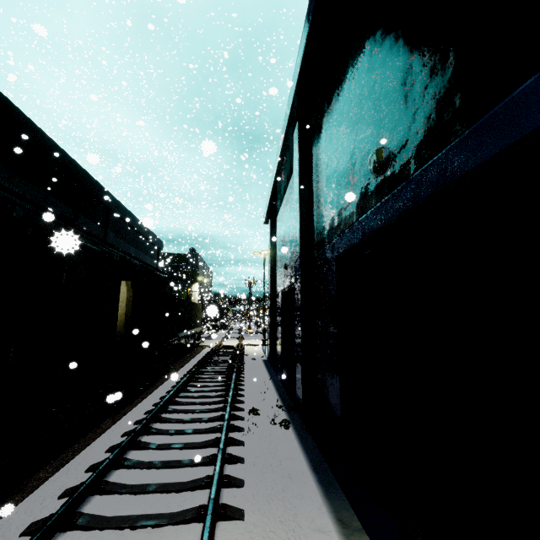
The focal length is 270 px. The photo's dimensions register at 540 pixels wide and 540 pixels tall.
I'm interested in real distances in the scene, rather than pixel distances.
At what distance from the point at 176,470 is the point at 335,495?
3.01 meters

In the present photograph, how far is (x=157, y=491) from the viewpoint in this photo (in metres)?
4.56

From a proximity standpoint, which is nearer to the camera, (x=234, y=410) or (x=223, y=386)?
(x=234, y=410)

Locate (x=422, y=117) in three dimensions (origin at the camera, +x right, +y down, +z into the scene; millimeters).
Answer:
(2036, -2036, 3609)

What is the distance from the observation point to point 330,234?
7.36 m

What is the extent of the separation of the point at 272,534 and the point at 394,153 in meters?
5.86

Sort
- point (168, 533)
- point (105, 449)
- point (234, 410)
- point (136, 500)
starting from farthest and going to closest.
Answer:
point (234, 410) > point (105, 449) > point (136, 500) > point (168, 533)

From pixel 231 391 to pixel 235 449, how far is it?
12.2 feet

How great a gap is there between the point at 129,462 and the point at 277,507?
3054 millimetres

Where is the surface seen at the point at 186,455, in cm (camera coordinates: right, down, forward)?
(-179, 400, 582)

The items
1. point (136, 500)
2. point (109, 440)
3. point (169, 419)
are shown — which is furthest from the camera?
point (169, 419)

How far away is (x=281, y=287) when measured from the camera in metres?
16.6

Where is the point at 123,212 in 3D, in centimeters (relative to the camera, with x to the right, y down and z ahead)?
(-1082, -427, 1995)

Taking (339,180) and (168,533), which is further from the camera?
(339,180)

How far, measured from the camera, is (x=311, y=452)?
6.19 meters

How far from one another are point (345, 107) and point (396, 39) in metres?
2.18

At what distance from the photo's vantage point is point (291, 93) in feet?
29.6

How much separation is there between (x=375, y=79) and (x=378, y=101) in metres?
0.48

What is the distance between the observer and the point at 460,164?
9.70 ft

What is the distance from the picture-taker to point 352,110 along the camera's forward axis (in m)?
6.01

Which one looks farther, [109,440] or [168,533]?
[109,440]

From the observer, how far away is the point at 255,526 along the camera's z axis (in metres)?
3.86

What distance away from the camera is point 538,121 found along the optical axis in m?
2.17
